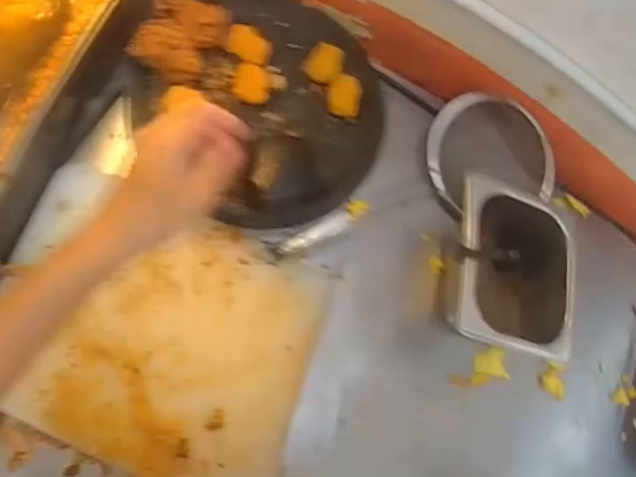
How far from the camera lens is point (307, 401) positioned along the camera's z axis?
59.7 cm

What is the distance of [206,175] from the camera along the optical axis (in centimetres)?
41.7

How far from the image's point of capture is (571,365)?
29.02 inches

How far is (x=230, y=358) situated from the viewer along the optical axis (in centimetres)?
58.5

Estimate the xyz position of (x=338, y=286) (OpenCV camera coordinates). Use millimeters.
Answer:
(23, 51, 647)

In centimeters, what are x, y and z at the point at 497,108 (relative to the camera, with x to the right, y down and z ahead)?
(24.1, -16.7, 72.5)

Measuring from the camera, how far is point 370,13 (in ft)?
2.248

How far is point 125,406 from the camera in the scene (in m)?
0.545

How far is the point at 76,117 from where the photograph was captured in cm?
60.1

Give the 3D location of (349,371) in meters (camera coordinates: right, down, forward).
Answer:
(0.037, 0.138, 0.622)

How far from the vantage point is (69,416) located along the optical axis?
52.7 cm

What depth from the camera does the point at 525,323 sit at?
683mm
